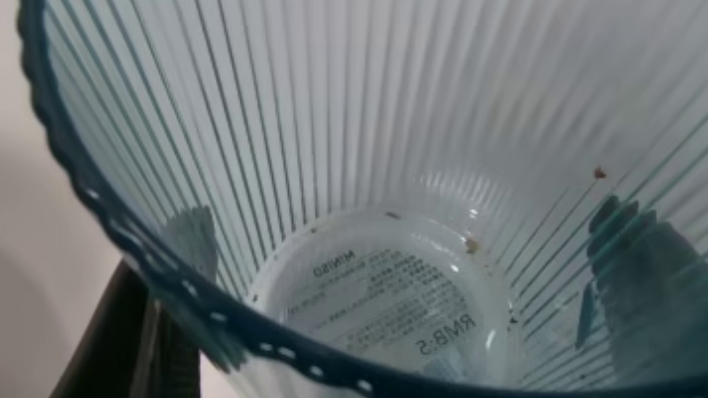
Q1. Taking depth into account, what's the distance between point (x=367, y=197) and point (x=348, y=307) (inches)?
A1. Looks like 1.2 in.

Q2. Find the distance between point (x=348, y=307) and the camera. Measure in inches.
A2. Close to 6.3 in.

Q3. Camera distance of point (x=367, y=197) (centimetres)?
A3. The camera is 17.2 cm from point (x=367, y=197).

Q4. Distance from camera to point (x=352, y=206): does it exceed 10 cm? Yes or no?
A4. Yes

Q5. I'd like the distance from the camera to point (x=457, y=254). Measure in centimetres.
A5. About 16.7 cm.

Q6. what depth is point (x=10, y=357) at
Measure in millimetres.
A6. Its depth is about 169 mm.

